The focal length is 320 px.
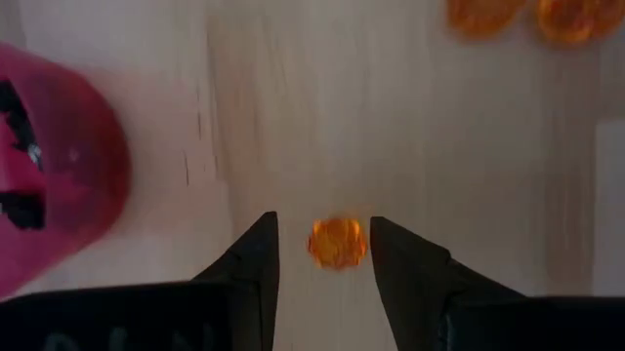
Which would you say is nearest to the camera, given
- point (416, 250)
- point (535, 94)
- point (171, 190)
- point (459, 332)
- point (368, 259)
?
point (459, 332)

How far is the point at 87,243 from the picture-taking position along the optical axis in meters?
0.15

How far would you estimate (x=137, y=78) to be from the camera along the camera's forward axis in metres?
0.15

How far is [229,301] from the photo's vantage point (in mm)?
42

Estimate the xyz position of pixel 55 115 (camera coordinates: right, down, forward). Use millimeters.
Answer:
(-102, -25, 123)

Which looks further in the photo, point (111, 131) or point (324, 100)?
point (111, 131)

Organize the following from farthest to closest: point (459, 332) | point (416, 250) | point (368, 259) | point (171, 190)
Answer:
point (171, 190)
point (368, 259)
point (416, 250)
point (459, 332)

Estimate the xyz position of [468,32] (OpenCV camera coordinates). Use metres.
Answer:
(0.053, -0.051, 0.109)

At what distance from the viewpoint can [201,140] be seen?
0.15 metres

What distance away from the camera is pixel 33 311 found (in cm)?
3.7

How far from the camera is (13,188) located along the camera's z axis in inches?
7.02

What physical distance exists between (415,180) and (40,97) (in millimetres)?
148

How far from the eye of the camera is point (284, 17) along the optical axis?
0.13 metres

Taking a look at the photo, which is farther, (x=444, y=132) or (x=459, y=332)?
(x=444, y=132)

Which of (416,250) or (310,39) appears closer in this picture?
(416,250)

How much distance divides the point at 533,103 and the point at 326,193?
0.266ft

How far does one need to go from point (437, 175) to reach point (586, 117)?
50 mm

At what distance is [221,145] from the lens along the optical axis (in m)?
0.14

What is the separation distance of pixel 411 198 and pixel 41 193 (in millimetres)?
196

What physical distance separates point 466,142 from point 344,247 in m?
0.06

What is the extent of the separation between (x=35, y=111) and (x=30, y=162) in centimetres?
8.0

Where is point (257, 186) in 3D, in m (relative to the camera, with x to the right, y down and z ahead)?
(-0.026, 0.004, 0.141)

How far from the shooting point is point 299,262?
0.461ft
